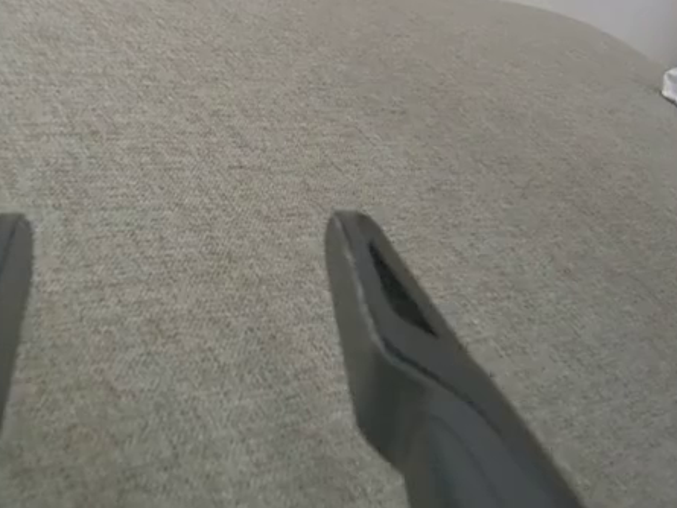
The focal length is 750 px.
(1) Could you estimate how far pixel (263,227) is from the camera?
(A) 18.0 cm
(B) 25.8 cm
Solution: A
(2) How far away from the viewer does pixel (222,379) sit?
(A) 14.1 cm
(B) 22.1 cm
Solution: A
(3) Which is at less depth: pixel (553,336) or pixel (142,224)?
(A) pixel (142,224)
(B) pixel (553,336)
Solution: A
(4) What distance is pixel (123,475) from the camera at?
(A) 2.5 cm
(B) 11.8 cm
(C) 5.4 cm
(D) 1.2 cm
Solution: B
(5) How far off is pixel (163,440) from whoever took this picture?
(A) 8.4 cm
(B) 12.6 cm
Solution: B
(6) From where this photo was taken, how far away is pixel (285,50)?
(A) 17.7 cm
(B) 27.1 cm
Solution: B
